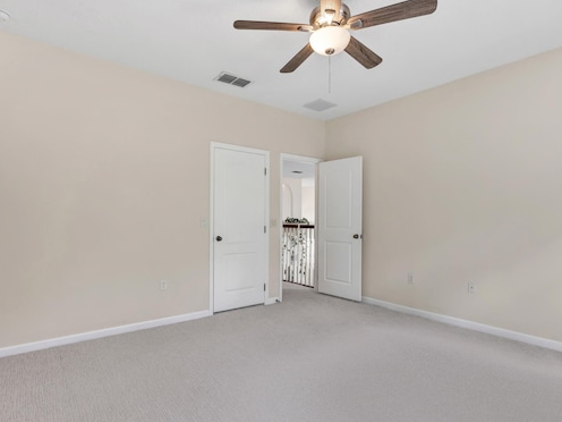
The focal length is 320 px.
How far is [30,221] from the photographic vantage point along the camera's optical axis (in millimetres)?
2806

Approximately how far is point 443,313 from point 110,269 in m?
3.70

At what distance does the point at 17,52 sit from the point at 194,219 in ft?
7.18

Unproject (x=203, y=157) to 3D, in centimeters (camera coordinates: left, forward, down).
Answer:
(94, 394, -65)

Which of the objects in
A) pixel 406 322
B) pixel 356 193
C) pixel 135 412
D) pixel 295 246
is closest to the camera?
pixel 135 412

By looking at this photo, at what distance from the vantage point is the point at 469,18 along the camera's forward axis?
8.58 feet

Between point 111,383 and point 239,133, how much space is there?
3.11 meters

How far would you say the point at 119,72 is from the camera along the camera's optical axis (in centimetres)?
338

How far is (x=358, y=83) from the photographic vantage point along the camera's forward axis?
150 inches

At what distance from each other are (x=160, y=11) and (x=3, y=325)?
2.87 metres

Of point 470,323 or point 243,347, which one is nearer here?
point 243,347

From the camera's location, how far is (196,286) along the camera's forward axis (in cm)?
384

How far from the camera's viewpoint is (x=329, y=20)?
2.10m

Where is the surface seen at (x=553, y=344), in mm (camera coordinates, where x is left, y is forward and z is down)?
(-2513, 3015, 1233)

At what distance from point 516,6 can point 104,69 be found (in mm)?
3600

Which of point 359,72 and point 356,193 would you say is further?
point 356,193

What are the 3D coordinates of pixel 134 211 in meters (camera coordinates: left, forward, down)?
(1.55, 3.39, 0.01)

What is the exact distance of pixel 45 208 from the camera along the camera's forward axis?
2.89m

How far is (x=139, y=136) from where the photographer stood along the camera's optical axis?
3471 millimetres

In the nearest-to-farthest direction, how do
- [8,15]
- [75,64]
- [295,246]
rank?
1. [8,15]
2. [75,64]
3. [295,246]

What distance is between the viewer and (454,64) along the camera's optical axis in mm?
3365

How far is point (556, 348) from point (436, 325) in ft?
3.36

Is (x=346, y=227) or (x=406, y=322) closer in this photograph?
(x=406, y=322)
